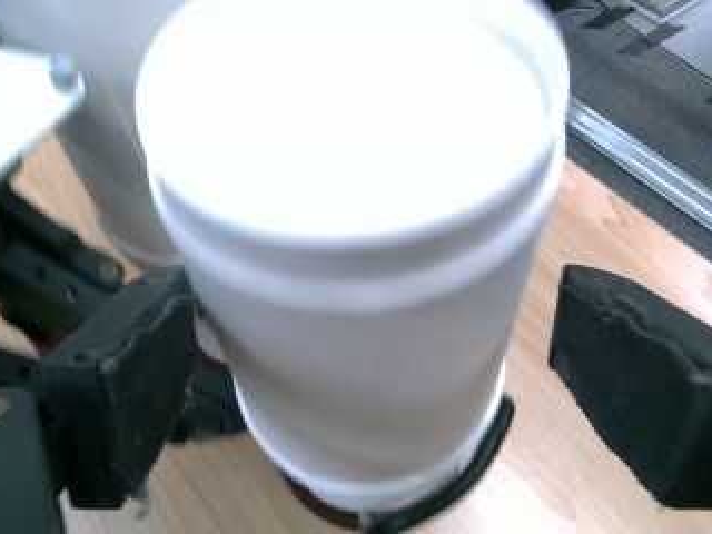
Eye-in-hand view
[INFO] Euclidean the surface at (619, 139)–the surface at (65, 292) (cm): 129.6
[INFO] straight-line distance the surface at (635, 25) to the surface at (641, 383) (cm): 165.3
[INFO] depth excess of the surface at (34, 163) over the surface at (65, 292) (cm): 25.0
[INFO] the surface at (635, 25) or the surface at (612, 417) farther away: surface at (635, 25)
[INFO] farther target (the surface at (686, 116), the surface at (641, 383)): surface at (686, 116)
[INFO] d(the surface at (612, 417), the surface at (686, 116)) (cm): 142.3
